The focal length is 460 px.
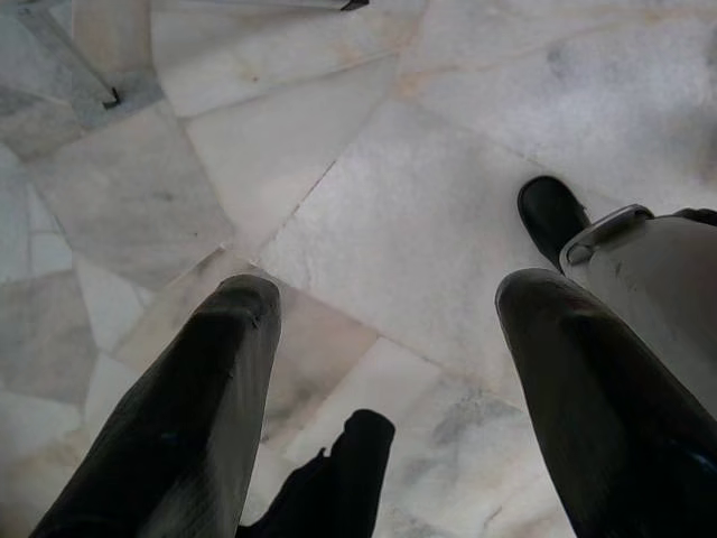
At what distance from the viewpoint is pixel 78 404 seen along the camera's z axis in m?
0.962

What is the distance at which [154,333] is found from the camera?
34.22 inches

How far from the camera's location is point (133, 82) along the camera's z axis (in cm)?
70.8

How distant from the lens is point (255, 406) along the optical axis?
7.9cm

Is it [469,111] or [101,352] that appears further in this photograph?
[101,352]

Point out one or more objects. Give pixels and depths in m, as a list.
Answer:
- marble floor (447, 168): 0.643 m

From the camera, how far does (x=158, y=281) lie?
32.33 inches

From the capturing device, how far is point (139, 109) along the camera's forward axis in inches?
28.35

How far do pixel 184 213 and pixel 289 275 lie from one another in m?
0.204

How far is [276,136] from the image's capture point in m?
0.682

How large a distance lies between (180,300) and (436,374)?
46.5 centimetres

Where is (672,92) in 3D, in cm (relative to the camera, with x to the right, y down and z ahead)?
(38.6, -22.2, 56.7)

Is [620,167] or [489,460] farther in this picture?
[489,460]

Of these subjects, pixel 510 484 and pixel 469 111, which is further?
pixel 510 484

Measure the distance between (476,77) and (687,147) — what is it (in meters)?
0.280

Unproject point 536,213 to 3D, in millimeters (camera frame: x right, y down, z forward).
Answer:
(227, -75, 598)

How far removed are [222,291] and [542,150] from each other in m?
0.612

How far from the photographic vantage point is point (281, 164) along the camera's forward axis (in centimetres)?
69.2
